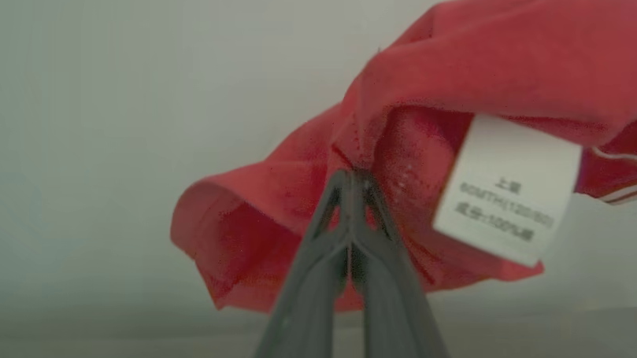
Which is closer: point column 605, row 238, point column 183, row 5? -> Point column 183, row 5.
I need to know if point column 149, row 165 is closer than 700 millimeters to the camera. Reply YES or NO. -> YES.
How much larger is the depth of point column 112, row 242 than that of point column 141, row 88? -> 78 millimeters.
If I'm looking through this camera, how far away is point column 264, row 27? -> 316 millimeters.
